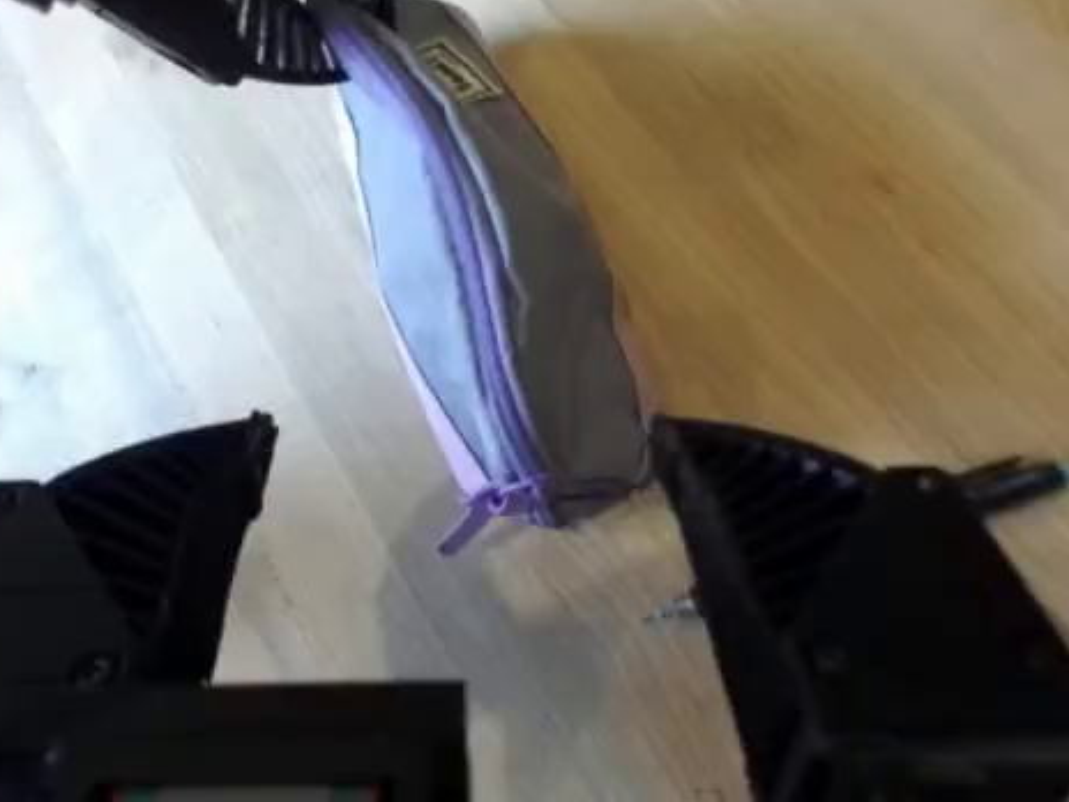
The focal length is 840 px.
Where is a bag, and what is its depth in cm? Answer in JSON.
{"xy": [494, 275], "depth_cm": 25.5}
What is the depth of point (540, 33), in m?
0.374
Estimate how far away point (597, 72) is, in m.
0.362
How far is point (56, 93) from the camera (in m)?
0.437
